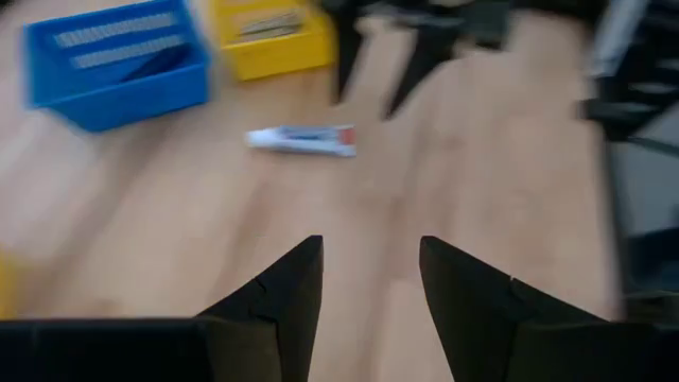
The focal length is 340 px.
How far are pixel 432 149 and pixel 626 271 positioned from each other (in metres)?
0.21

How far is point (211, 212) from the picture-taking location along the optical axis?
0.31m

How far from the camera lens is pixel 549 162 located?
0.36 metres

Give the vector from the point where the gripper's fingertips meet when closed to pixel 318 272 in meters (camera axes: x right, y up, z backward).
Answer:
(-0.017, -0.002, 0.016)

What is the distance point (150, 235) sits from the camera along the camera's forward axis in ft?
0.97

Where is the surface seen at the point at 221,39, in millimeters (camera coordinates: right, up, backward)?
(-129, 165, -364)

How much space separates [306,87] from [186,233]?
204 millimetres

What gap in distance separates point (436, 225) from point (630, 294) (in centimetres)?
16.5

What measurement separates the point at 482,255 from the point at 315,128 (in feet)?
0.65

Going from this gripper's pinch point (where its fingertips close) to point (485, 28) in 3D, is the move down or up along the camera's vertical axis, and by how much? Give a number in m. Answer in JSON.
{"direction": "up", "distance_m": 0.128}

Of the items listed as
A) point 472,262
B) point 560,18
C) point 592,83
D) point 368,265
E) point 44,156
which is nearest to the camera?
point 472,262

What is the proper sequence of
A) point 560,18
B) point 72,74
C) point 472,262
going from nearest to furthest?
point 472,262 → point 72,74 → point 560,18

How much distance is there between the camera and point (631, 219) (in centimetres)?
33.7

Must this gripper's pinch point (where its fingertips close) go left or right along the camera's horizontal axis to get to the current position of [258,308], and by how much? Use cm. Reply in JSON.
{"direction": "left", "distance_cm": 2.6}

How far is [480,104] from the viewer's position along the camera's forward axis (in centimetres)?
39.5

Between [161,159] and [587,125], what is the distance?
46.3 cm

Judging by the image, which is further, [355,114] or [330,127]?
[355,114]

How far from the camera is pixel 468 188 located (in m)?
0.34

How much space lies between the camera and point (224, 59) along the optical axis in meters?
0.40

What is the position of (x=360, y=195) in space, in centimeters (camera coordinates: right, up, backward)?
(1.7, -0.1, -32.8)

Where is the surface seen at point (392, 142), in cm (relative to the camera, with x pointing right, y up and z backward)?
(5.2, 5.4, -36.0)

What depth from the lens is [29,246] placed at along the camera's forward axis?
0.28 m

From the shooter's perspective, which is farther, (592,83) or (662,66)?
(662,66)

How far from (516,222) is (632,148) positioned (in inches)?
8.03

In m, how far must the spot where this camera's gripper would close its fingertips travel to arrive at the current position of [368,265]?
0.19

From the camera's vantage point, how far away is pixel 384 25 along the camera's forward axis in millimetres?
449

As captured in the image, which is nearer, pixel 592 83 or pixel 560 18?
pixel 592 83
